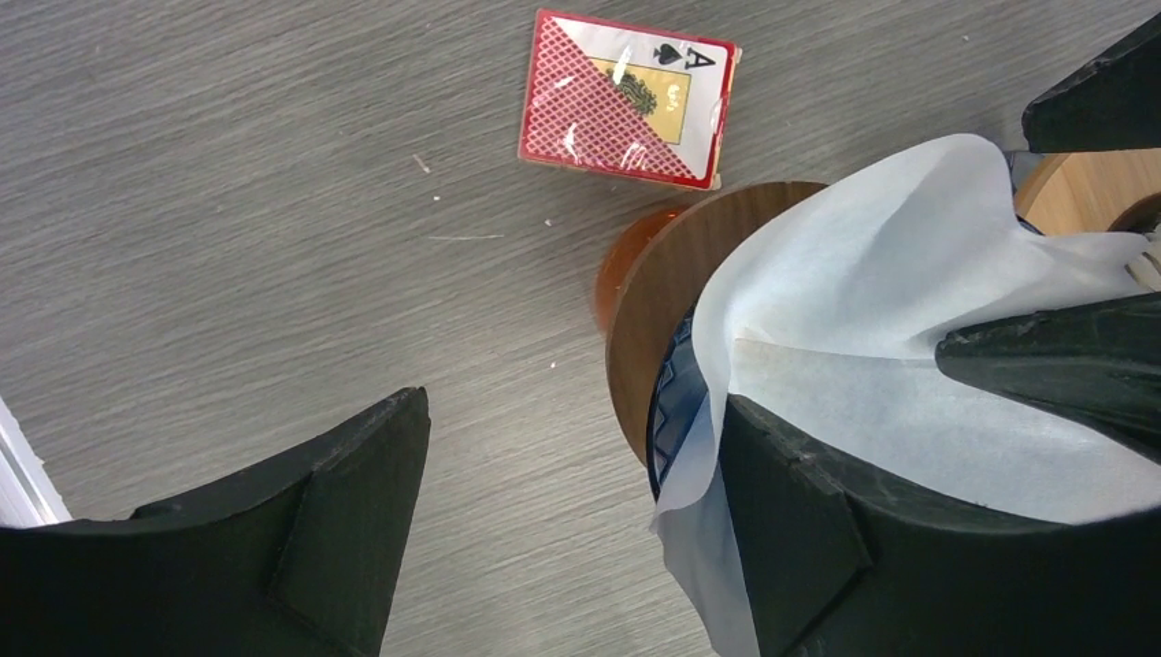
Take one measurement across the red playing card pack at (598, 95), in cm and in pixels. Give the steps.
Real span ≈ 9.1 cm
Edges: (528, 84), (725, 117)
Span in pixels = √((725 − 528)² + (117 − 84)²) = 200 px
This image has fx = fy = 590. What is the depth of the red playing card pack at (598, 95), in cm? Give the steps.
Distance = focal length × real span / span in pixels = 590 × 9.1 / 200 = 26.8 cm
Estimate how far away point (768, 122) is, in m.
0.29
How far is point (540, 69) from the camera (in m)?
0.26
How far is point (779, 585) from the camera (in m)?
0.10
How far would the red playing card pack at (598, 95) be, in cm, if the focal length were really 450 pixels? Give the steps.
Distance = focal length × real span / span in pixels = 450 × 9.1 / 200 = 20.5 cm
